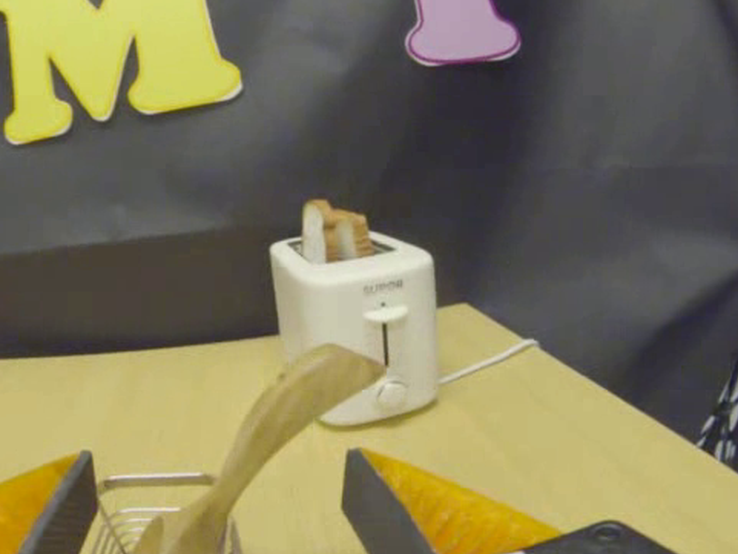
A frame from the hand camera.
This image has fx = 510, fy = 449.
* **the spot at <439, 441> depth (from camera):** 41 centimeters
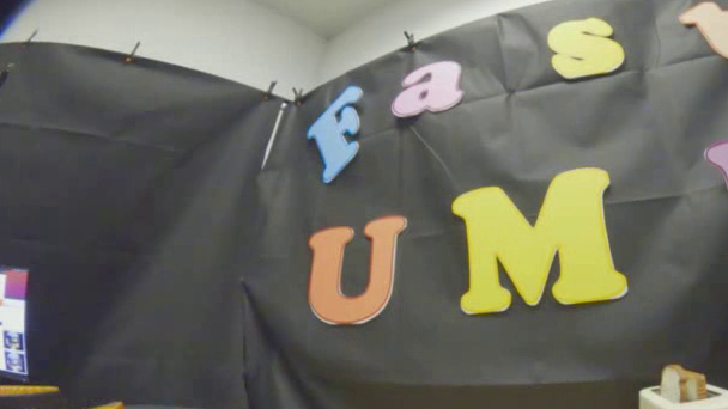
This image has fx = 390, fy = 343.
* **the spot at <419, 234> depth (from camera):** 96 centimeters
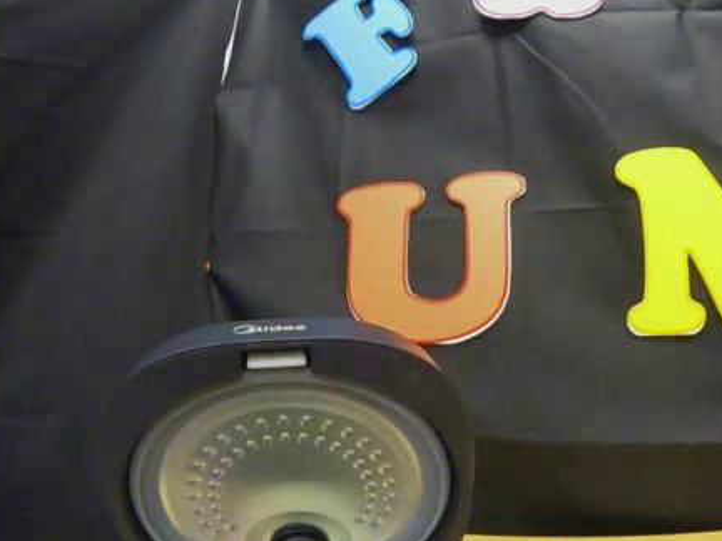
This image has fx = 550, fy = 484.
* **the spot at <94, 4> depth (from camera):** 81 centimeters
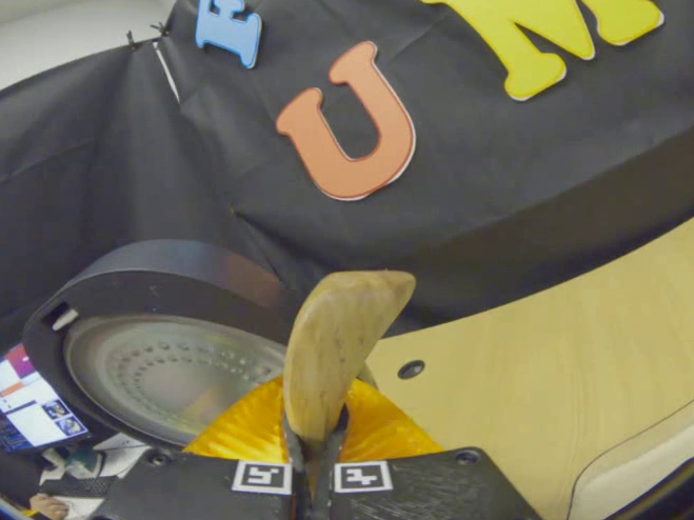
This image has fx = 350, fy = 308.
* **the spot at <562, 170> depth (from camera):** 50 centimeters
